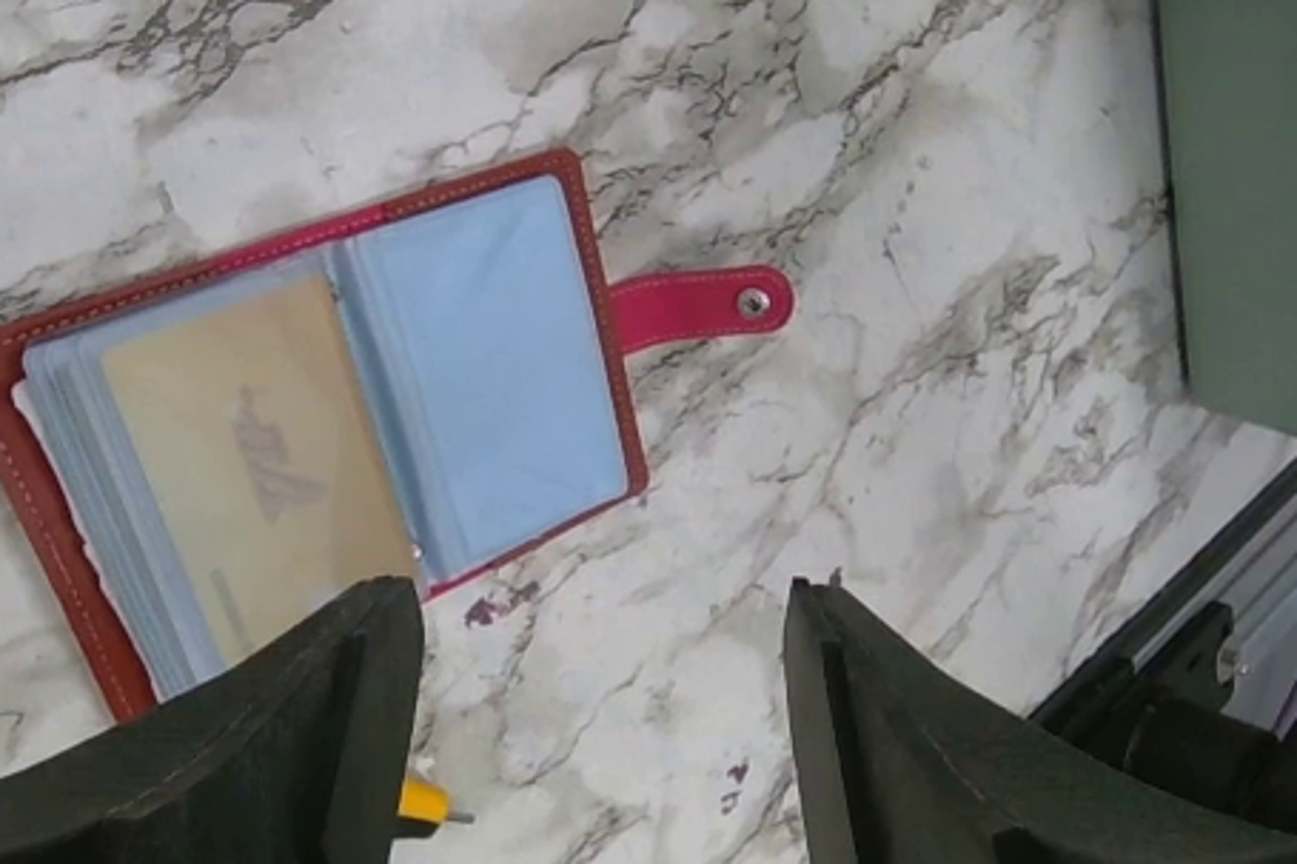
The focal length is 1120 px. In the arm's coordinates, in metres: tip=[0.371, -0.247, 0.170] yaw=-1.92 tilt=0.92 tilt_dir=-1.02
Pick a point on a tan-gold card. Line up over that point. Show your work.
Tan-gold card: at (246, 412)
Where the gripper would land: (239, 456)
Offset right in the image ≈ 0.003 m
Offset up in the image ≈ 0.011 m
Image right, in the arm's axes = (cos(yaw), sin(yaw)) = (cos(-1.92), sin(-1.92)) = (-0.342, -0.940)
Image up, in the arm's axes = (-sin(yaw), cos(yaw)) = (0.940, -0.342)
Move = offset right × image right + offset up × image up = 0.003 × (-0.342, -0.940) + 0.011 × (0.940, -0.342) = (0.009, -0.007) m
Target = tip + move = (0.371, -0.247) + (0.009, -0.007) = (0.380, -0.254) m
Length of the move = √(0.009² + (-0.007)²) = 0.011 m
Lined up to begin with (within 0.02 m)? 0.011 < 0.02, so yes
